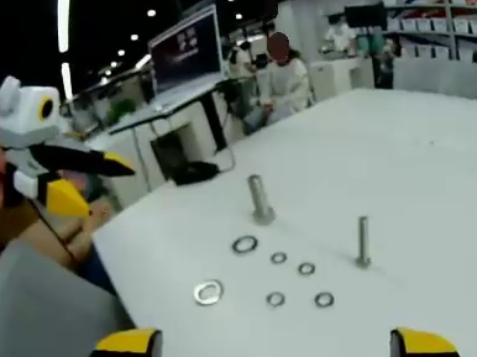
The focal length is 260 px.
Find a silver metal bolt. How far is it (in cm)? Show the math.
Location: (262, 211)
Edge pixels: (257, 176), (265, 224)
Size in the image = √((265 - 257)² + (224 - 176)²) = 49 px
Real size ≈ 6.8 cm
Depth = focal length · real size / size in the image = 260 · 6.8 / 49 = 36.1 cm
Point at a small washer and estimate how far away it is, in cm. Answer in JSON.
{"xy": [325, 299], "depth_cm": 24.0}
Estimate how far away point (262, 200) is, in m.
0.353
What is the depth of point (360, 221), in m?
0.231
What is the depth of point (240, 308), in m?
0.256
